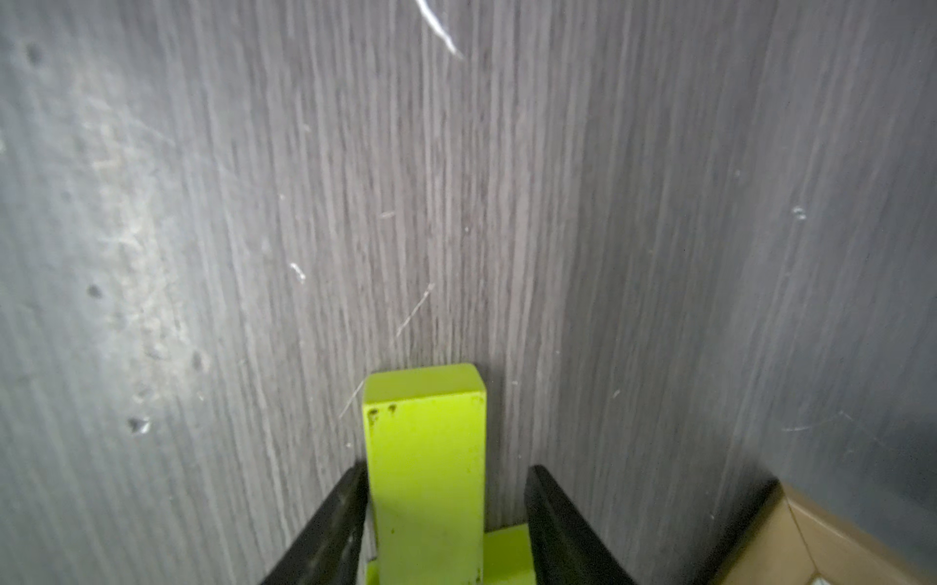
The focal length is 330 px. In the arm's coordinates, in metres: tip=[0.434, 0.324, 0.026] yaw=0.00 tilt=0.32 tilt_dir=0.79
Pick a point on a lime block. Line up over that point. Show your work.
Lime block: at (426, 445)
Spot straight below the gripper: (455, 481)
Error right in the picture ≈ -0.010 m
Error up in the picture ≈ 0.022 m
Picture right, in the arm's axes = (cos(yaw), sin(yaw)) = (cos(0.00), sin(0.00)) = (1.000, 0.000)
Picture up, in the arm's axes = (-sin(yaw), cos(yaw)) = (0.000, 1.000)
Move = error right × picture right + error up × picture up = -0.010 × (1.000, 0.000) + 0.022 × (0.000, 1.000) = (-0.010, 0.022) m
Goal = tip + move = (0.434, 0.324) + (-0.010, 0.022) = (0.424, 0.346) m
Length of the move = √((-0.010)² + 0.022²) = 0.024 m
Lined up already (within 0.02 m)? 0.024 ≥ 0.02, so no
